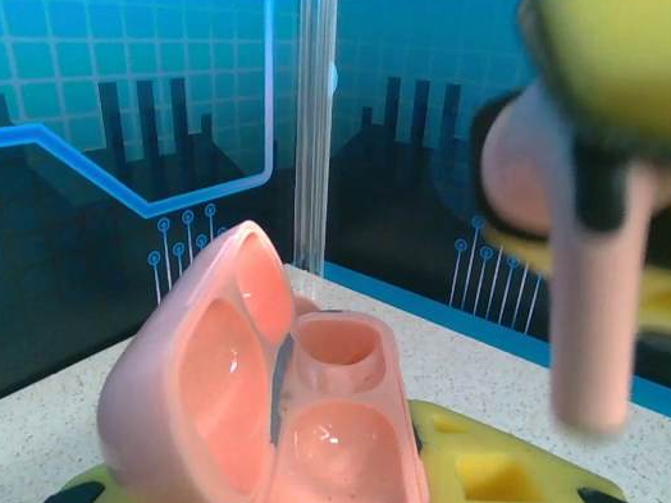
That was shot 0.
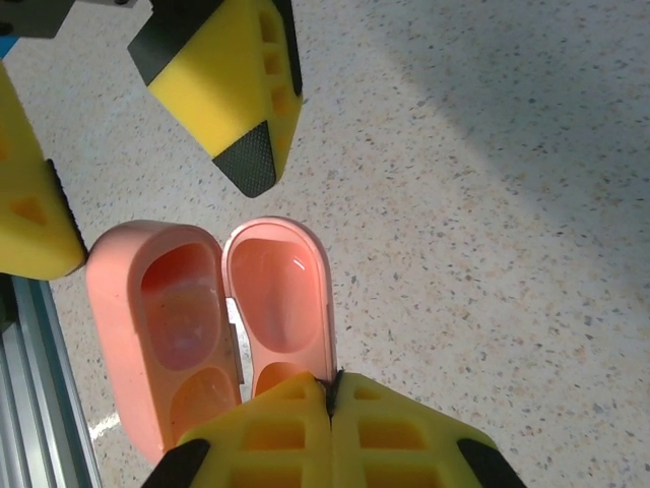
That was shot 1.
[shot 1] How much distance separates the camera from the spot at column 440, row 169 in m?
~0.236 metres.
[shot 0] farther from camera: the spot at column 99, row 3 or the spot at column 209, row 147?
The spot at column 209, row 147.
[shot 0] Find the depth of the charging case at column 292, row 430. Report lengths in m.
~0.070 metres.
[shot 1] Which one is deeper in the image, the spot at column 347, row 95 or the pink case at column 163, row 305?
The spot at column 347, row 95.
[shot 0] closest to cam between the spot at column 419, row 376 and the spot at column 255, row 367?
The spot at column 255, row 367.
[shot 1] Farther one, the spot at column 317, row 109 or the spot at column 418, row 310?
The spot at column 317, row 109.
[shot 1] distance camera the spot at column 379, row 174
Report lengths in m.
~0.253 metres.
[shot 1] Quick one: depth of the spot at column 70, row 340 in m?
~0.346 metres.
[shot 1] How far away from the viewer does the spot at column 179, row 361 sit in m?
~0.089 metres.
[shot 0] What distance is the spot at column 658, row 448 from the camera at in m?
~0.481 metres.
